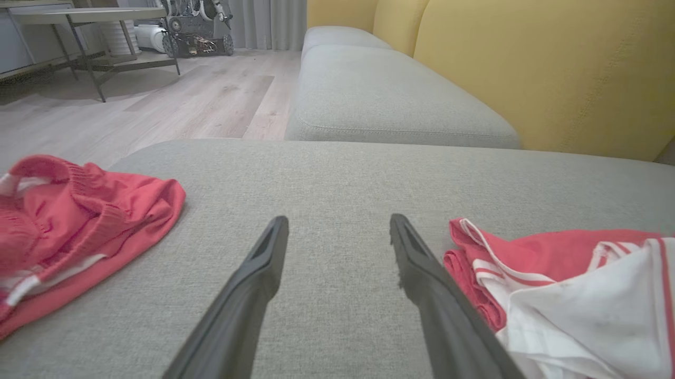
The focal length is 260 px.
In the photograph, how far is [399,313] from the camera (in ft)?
0.580

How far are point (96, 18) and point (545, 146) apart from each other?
209.1 centimetres

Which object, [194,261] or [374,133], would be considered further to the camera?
[374,133]

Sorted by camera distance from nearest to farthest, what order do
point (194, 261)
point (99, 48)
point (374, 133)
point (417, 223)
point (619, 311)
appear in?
point (619, 311), point (194, 261), point (417, 223), point (374, 133), point (99, 48)

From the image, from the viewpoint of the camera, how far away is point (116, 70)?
1.677 m

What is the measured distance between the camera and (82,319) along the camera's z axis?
16.4 cm

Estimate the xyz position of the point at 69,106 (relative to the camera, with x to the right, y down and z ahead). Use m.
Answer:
(-1.525, -0.541, 1.385)

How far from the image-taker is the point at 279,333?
16.4 centimetres

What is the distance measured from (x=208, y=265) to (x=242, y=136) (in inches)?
44.98

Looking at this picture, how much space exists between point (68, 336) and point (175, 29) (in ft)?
10.582

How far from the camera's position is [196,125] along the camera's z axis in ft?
4.231

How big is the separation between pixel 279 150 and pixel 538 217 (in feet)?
1.067

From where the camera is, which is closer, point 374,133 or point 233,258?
point 233,258

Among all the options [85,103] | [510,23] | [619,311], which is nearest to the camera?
[619,311]

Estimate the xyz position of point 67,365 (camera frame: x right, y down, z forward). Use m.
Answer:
(-0.162, 0.099, 0.143)

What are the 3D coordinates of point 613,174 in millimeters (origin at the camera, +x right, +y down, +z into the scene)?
(411, -40, 364)

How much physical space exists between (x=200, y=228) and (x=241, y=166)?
4.47 inches

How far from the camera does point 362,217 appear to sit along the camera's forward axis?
0.249 m

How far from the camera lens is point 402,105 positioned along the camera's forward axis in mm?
605

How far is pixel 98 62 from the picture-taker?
1.993m

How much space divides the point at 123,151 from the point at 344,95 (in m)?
0.990

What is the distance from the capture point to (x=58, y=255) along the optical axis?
0.178 meters

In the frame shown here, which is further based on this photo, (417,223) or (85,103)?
(85,103)
